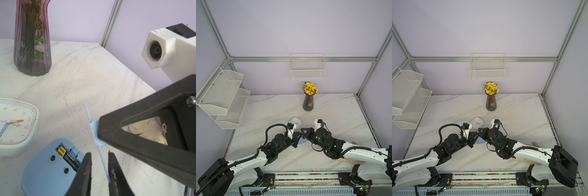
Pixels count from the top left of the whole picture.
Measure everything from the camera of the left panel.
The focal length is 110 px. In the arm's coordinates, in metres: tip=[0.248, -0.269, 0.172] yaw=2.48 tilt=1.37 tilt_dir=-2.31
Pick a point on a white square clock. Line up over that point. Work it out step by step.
White square clock: at (1, 125)
Where the gripper would land: (101, 158)
Error right in the picture ≈ -0.144 m
Error up in the picture ≈ 0.078 m
Picture right, in the arm's axes = (cos(yaw), sin(yaw)) = (cos(2.48), sin(2.48)) = (-0.789, 0.614)
Picture up, in the arm's axes = (-sin(yaw), cos(yaw)) = (-0.614, -0.789)
Move = error right * picture right + error up * picture up = -0.144 * (-0.789, 0.614) + 0.078 * (-0.614, -0.789) = (0.066, -0.150) m
Goal = tip + move = (0.248, -0.269) + (0.066, -0.150) = (0.314, -0.419) m
Distance to move = sqrt(0.066^2 + (-0.150)^2) = 0.164 m
Lined up already (within 0.02 m)? 0.164 >= 0.02, so no
